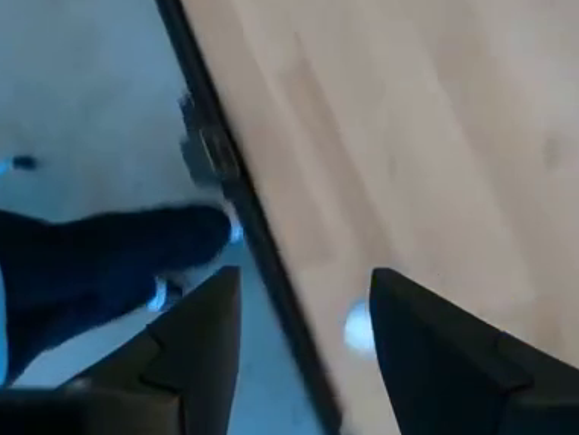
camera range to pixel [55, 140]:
163.9 centimetres.
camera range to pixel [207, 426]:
7.2 centimetres.
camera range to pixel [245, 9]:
47.7 centimetres.
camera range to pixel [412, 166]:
42.7 centimetres.
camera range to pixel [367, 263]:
44.4 centimetres.
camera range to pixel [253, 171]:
48.0 centimetres.
